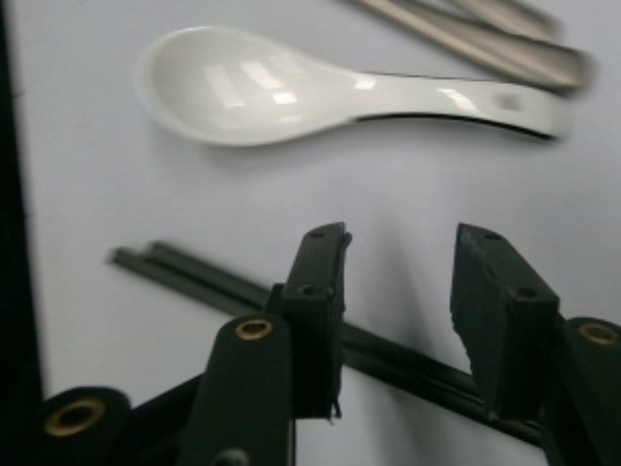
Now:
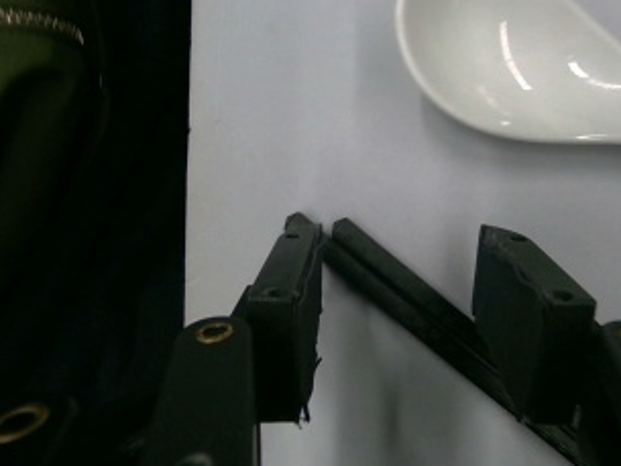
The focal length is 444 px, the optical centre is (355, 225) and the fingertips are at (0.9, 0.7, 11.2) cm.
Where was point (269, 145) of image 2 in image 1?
[96, 205]
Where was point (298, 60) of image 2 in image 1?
[106, 139]
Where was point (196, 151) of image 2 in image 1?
[42, 227]
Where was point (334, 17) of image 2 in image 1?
[126, 103]
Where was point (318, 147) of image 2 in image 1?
[132, 196]
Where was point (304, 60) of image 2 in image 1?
[110, 138]
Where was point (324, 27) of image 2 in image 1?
[120, 112]
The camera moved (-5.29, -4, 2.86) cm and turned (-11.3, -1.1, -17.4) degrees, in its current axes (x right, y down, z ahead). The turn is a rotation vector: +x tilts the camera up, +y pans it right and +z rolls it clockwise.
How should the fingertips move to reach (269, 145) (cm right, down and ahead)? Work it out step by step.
In image 1: (96, 205)
Lens distortion: small
Corrected for the turn = (96, 205) rotated by (11.3, 1.1, 17.4) degrees = (127, 38)
Disparity in x = 127 − 269 = -142 px
Pixels from centre = 127 − 355 = -228 px
Depth = (focal length × move right − pixels from centre × move ahead) / disparity = (444 × (-5.29) − (-228) × 2.86) / (-142) = (-2348.76 − (-652.08)) / (-142) = -1696.68 / (-142) = 11.9 cm
Right of the camera = (x − centre x) × depth / focal length = (269 − 355) × 11.9 / 444 = -2.3 cm
Down from the camera = (y − centre y) × depth / focal length = (145 − 225) × 11.9 / 444 = -2.1 cm
Offset = (right, down, depth) − fingertips = (-2.3, -2.1, 11.9) − (0.9, 0.7, 11.2) = (-3.2, -2.8, 0.7) cm
Between the fingers? no
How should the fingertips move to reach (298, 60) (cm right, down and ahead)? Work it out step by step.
In image 1: (106, 139)
Lens distortion: small
Corrected for the turn = (106, 139) rotated by (11.3, 1.1, 17.4) degrees = (151, -30)
Disparity in x = 151 − 298 = -147 px
Pixels from centre = 151 − 355 = -204 px
Depth = (focal length × move right − pixels from centre × move ahead) / disparity = (444 × (-5.29) − (-204) × 2.86) / (-147) = (-2348.76 − (-583.44)) / (-147) = -1765.32 / (-147) = 12.0 cm
Right of the camera = (x − centre x) × depth / focal length = (298 − 355) × 12.0 / 444 = -1.5 cm
Down from the camera = (y − centre y) × depth / focal length = (60 − 225) × 12.0 / 444 = -4.5 cm
Offset = (right, down, depth) − fingertips = (-1.5, -4.5, 12.0) − (0.9, 0.7, 11.2) = (-2.4, -5.2, 0.8) cm
Between the fingers? no
